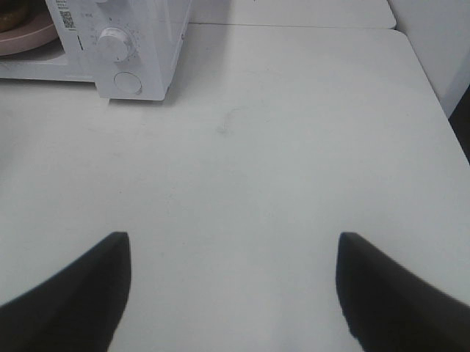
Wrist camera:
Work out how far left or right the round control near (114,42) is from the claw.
Left by 13.5 cm.
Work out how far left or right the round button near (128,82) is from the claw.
Left by 13.7 cm.
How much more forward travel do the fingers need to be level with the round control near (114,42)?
About 35.9 cm.
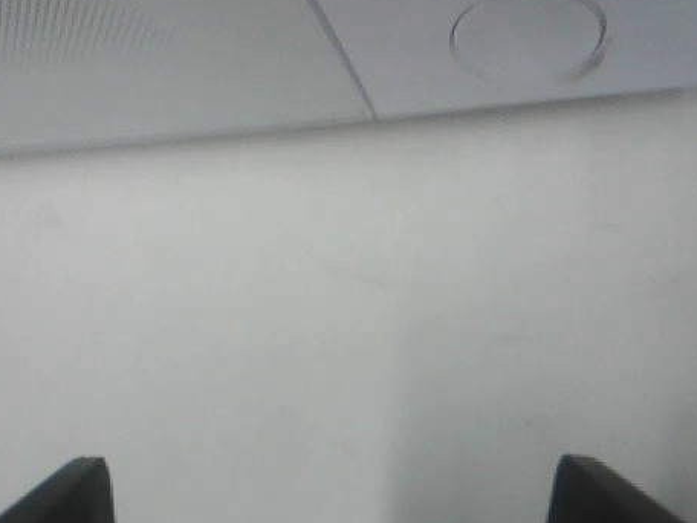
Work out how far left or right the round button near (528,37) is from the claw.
Right by 4.9 cm.
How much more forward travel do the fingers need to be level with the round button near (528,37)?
About 9.0 cm.
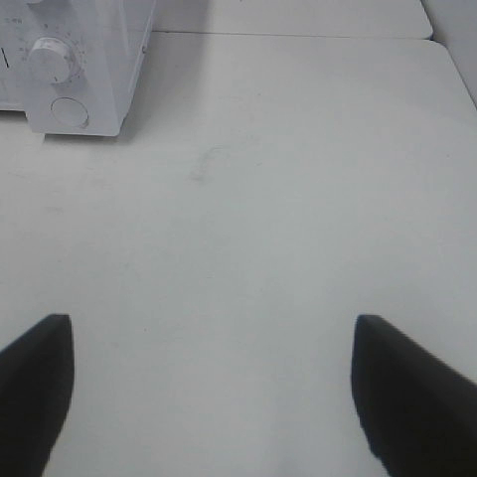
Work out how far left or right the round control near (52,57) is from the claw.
Left by 13.5 cm.
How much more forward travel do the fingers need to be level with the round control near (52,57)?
About 35.9 cm.
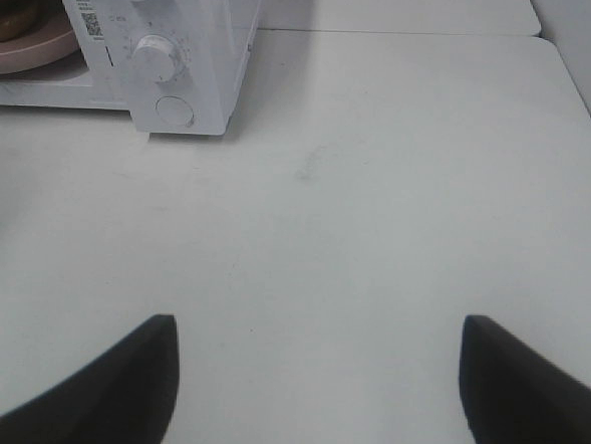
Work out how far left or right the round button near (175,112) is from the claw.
Left by 13.7 cm.
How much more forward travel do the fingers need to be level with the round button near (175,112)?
About 40.7 cm.
